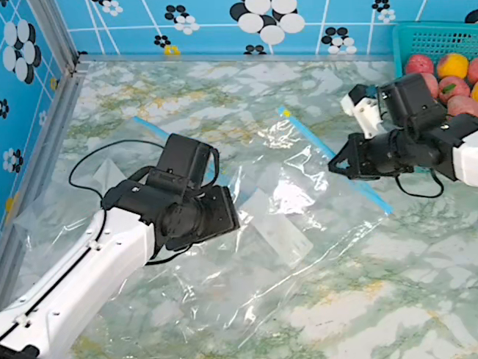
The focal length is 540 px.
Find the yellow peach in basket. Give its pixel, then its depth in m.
(454, 65), 1.143 m
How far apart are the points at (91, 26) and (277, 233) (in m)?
0.648
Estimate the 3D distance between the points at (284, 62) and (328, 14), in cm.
14.6
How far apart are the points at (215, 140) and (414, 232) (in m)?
0.425
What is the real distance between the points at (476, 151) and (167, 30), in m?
0.802
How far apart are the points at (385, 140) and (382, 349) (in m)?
0.330
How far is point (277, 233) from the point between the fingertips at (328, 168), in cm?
13.8
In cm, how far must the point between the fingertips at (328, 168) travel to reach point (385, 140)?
14.2
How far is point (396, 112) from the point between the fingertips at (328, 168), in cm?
19.0
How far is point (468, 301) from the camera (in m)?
0.884
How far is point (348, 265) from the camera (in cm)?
92.5
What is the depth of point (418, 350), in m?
0.838
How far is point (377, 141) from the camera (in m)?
0.797
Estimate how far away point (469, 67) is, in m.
1.143
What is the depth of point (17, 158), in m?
1.069
